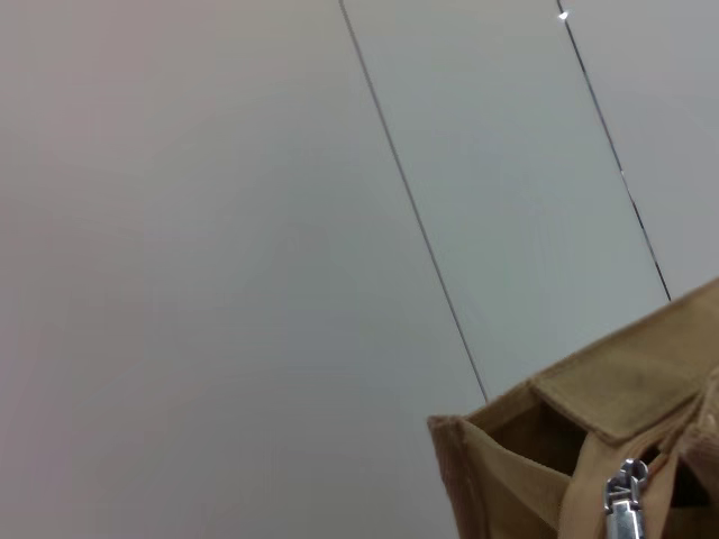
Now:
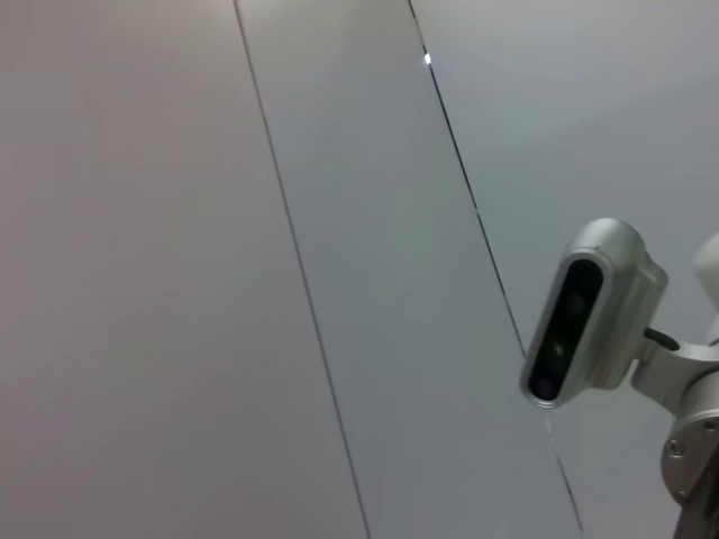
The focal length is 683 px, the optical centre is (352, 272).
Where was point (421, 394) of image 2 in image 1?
[483, 139]
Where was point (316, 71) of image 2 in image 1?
out of view
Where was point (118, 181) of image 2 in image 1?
out of view
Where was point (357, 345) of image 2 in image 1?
[412, 93]
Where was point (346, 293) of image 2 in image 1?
[396, 41]
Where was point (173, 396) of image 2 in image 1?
[236, 144]
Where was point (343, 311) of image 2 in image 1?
[394, 60]
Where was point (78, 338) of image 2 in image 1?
[138, 92]
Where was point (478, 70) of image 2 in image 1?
out of view
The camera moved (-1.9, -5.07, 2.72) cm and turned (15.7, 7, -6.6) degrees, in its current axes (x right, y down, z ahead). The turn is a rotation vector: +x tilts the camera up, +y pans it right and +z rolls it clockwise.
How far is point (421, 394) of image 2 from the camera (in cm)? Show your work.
In image 1: (483, 139)
Lens distortion: small
Without the rotation = (483, 139) rotated by (-15.7, -7, 6.6) degrees = (400, 339)
Parallax in y = 339 - 394 = -55 px
Pixels from centre = 339 - 272 = 67 px
Depth = (focal length · move down - pixels from centre · move ahead) / parallax = (683 · (-5.07) - 67 · 2.72) / (-55) = (-3462.81 - 182.24) / (-55) = -3645.05 / (-55) = 66.3 cm
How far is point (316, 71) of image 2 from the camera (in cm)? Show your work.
In image 1: out of view, so can't triangulate
Depth ≈ 71.1 cm
